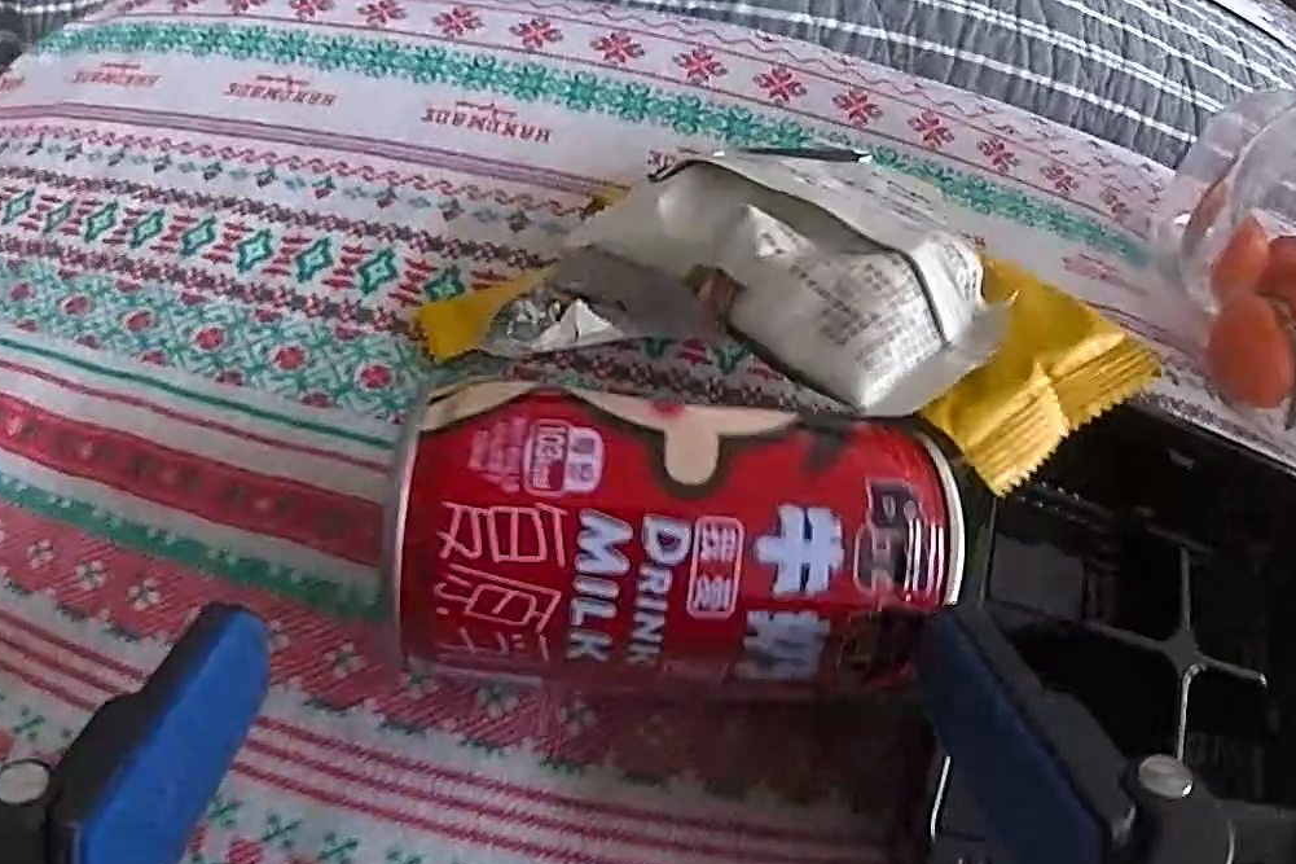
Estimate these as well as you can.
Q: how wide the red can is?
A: about 43 millimeters
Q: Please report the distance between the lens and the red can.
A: about 104 millimeters
